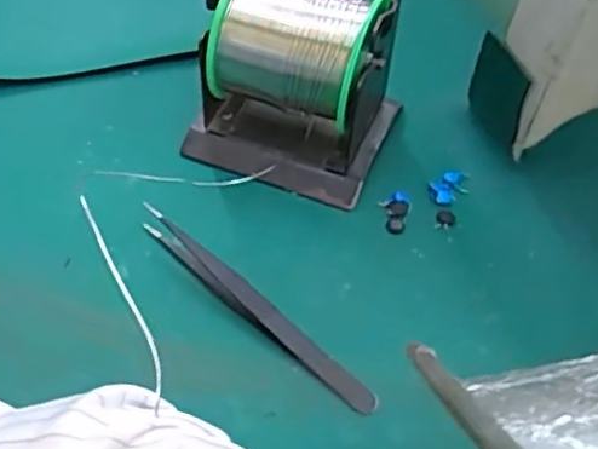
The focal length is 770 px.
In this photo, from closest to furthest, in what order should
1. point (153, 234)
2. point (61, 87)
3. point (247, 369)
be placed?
point (247, 369)
point (153, 234)
point (61, 87)

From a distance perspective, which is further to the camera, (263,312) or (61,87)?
(61,87)

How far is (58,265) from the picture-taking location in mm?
351

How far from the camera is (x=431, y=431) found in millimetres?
304

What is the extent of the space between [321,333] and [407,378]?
0.04m

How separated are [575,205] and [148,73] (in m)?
0.24

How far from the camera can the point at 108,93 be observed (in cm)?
42.8

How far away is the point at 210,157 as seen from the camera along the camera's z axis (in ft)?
1.30

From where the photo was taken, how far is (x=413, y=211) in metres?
0.38

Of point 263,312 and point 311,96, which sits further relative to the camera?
point 311,96

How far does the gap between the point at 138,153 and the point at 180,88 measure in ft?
0.17

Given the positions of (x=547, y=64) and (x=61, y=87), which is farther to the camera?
(x=61, y=87)

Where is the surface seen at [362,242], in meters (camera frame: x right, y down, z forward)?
(0.029, 0.008, 0.366)

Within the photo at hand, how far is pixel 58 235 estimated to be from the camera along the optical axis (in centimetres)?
36.0

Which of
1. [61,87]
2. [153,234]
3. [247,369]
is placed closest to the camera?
[247,369]

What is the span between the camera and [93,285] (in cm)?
34.6

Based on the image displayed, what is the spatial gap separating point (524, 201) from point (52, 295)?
222mm

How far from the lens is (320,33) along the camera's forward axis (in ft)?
1.19

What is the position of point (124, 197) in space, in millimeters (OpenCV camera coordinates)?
(-86, -13, 373)

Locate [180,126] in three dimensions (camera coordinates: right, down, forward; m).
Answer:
(-0.063, -0.053, 0.406)

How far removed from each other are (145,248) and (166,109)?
9.3 cm

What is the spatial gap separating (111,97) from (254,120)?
0.286 feet

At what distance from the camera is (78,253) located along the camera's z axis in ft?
1.15
